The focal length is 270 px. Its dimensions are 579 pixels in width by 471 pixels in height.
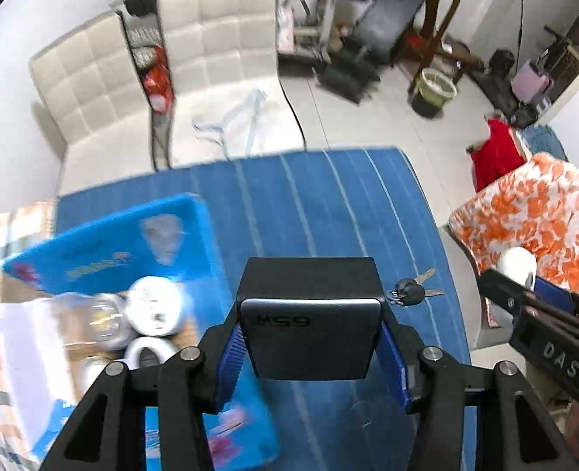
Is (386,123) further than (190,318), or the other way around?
(386,123)

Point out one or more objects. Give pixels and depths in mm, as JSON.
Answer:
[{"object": "open blue box", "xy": [110, 248], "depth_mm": 250}, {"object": "black charger block", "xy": [312, 340], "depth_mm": 104}, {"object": "white sofa", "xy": [220, 65], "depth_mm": 786}, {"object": "blue striped tablecloth", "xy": [329, 205], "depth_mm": 373}]

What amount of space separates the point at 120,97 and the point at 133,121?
0.11 m

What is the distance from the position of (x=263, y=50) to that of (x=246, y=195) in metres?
0.72

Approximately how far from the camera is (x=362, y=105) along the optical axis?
146.5cm

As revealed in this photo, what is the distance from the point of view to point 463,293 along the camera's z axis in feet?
2.10

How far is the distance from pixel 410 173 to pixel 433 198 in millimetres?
1026

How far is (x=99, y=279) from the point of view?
0.915 feet

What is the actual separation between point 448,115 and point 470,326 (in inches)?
62.19

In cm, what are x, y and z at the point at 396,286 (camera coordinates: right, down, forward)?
(14.4, 6.9, 33.8)

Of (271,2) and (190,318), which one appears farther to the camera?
(271,2)

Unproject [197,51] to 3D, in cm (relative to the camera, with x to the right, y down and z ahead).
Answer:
(-32.3, -61.2, 71.2)

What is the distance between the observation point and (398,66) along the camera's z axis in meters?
1.70

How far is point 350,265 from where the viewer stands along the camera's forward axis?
11.5 cm

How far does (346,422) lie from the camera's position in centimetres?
27.3

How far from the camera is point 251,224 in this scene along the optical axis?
354mm

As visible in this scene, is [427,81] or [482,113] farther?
[482,113]

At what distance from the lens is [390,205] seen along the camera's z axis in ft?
1.25
